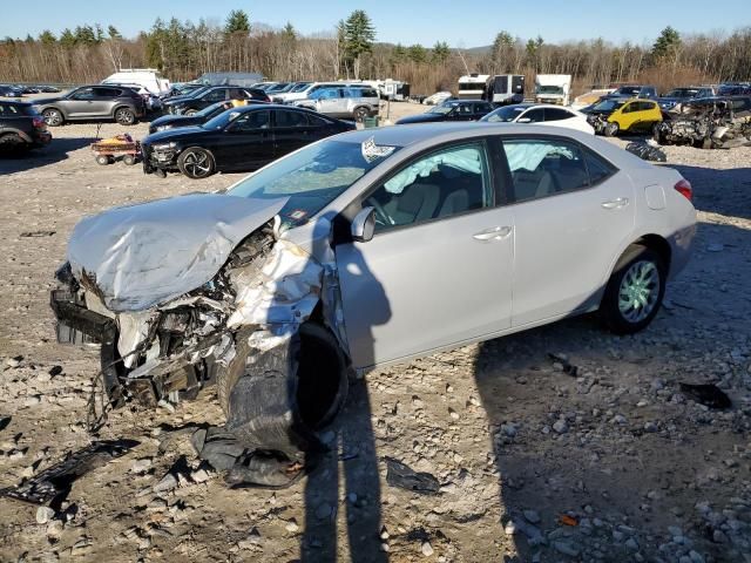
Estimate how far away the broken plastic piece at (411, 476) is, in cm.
298.2
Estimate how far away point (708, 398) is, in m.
3.723
